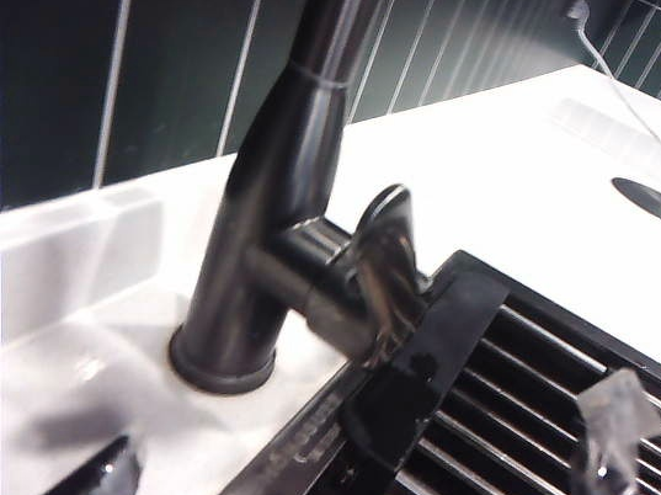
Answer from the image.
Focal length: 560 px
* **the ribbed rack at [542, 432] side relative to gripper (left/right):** right
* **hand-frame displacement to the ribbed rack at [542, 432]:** right 0.108 m, down 0.246 m and forward 0.225 m
